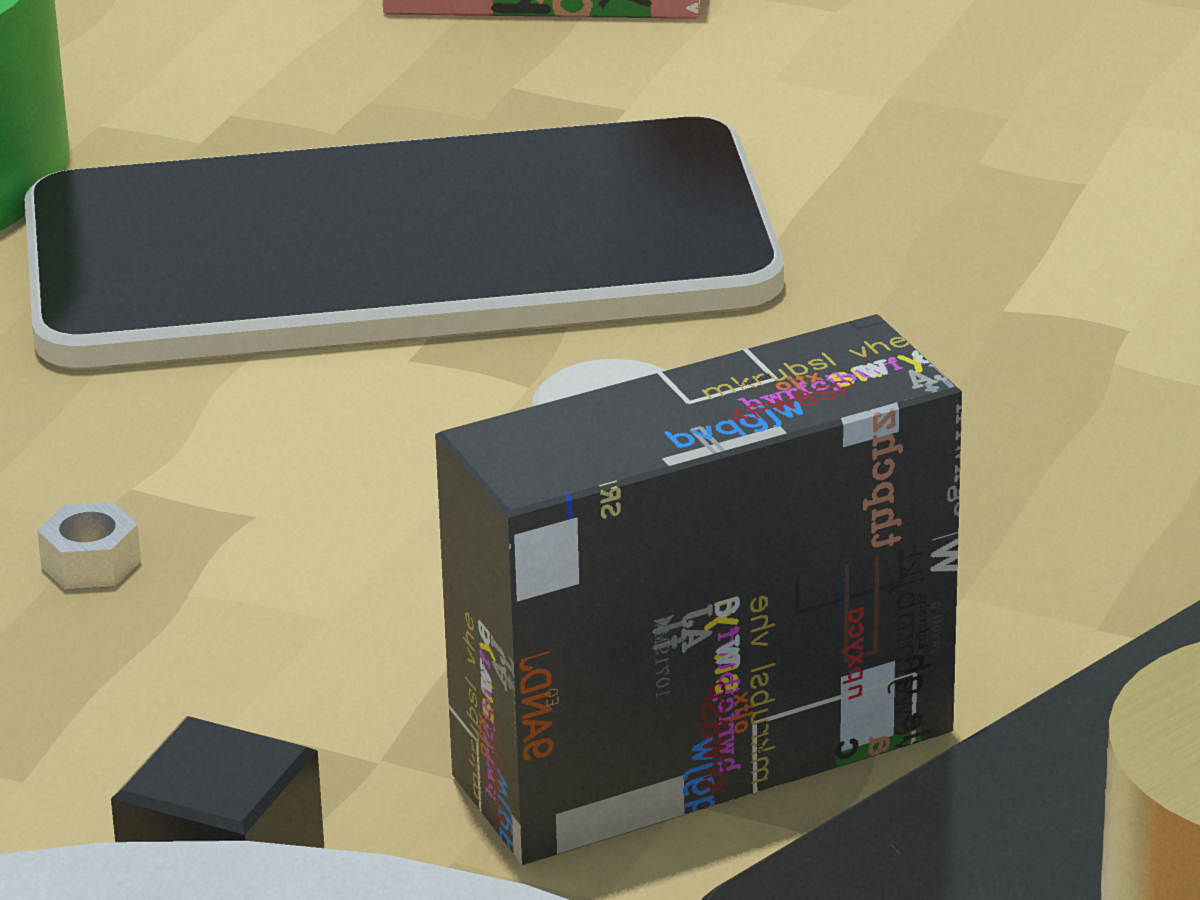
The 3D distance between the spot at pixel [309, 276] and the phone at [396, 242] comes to 0.02 m.
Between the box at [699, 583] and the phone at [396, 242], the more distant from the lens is the phone.
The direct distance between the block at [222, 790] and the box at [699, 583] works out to 0.08 m.
